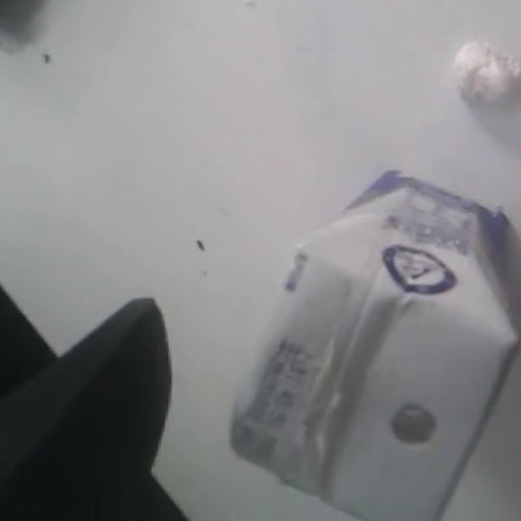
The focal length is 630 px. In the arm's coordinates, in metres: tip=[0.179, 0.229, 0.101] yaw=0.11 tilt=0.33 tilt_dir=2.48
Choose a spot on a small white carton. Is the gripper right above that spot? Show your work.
Small white carton: at (369, 355)
Going straight down, the gripper lands at: (336, 353)
Gap right in the picture ≈ 0.009 m
Gap up in the picture ≈ 0.007 m
Picture right, in the arm's axes = (cos(yaw), sin(yaw)) = (cos(0.11), sin(0.11)) = (0.994, 0.110)
Picture up, in the arm's axes = (-sin(yaw), cos(yaw)) = (-0.110, 0.994)
Move = gap right × picture right + gap up × picture up = 0.009 × (0.994, 0.110) + 0.007 × (-0.110, 0.994) = (0.008, 0.008) m
Target = tip + move = (0.179, 0.229) + (0.008, 0.008) = (0.187, 0.237) m
Distance to move = √(0.008² + 0.008²) = 0.011 m
Lined up (within 0.02 m)? 0.011 < 0.02, so yes
